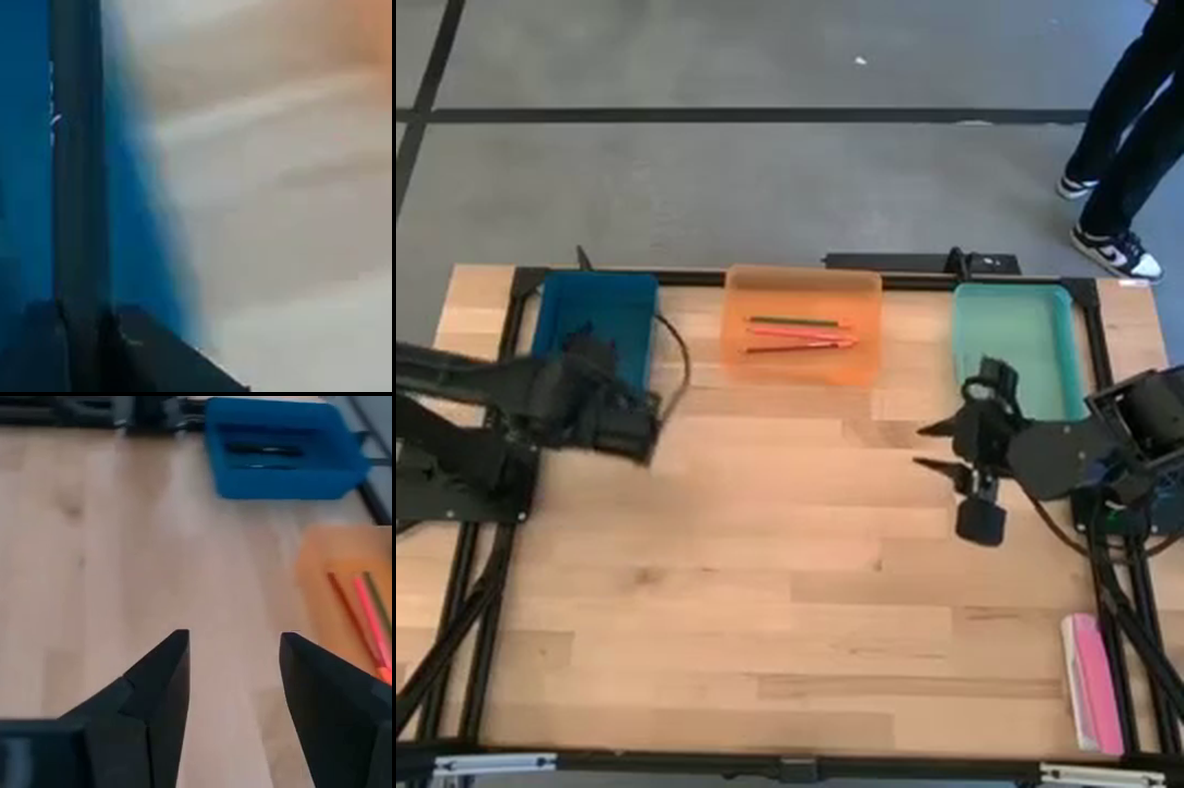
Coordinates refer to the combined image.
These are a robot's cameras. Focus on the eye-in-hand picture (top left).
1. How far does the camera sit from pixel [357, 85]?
About 33.5cm from the camera.
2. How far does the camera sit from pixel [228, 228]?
About 30.5cm from the camera.
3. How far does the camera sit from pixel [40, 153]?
About 30.8cm from the camera.
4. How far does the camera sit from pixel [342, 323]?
About 29.5cm from the camera.
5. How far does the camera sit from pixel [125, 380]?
About 8.0cm from the camera.
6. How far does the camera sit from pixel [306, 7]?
About 34.8cm from the camera.
